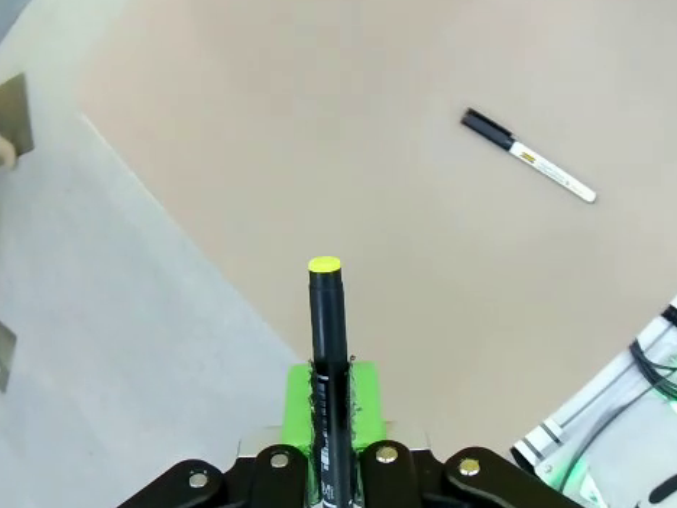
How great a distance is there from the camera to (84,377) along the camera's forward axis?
5.222ft

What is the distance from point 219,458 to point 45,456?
2.542ft

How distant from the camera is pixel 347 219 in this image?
468 millimetres

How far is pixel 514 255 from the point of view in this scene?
1.460ft

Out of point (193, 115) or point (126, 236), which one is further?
point (126, 236)

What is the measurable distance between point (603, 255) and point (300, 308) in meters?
0.28

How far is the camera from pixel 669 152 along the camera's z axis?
40.5 cm

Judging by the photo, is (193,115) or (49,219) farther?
(49,219)

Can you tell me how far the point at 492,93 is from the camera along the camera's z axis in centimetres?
42.9

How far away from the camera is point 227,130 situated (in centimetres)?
47.7

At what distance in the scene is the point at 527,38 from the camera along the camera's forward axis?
41.6cm

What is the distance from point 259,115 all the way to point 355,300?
0.631ft

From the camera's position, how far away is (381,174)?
1.499 ft

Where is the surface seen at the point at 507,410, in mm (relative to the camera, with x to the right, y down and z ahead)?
(160, 148, 464)

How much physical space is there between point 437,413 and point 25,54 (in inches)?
69.19

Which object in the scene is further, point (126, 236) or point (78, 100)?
point (126, 236)

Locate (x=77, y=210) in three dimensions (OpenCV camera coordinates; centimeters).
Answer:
(-82.2, -13.4, 150.7)

